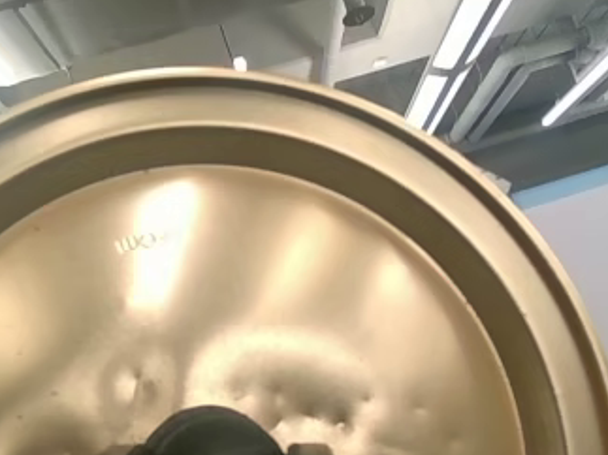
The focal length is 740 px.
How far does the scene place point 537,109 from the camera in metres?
5.554

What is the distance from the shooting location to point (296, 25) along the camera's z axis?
3.859 m

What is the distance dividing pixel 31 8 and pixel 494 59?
320.2cm

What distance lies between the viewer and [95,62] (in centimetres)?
293.7

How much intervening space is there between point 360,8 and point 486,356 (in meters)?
2.853

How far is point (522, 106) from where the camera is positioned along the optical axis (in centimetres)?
534.1

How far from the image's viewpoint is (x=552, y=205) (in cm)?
54.4

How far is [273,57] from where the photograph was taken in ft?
13.647

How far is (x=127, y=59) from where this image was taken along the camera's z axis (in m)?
3.049

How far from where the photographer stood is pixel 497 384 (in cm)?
16.9

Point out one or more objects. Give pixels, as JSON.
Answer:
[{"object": "gold lid", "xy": [170, 258]}]

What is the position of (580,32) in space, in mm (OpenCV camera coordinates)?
(1760, -1233, 4784)

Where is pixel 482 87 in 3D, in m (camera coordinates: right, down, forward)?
(1.160, -0.903, 4.866)

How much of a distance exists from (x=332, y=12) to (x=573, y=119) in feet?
8.341
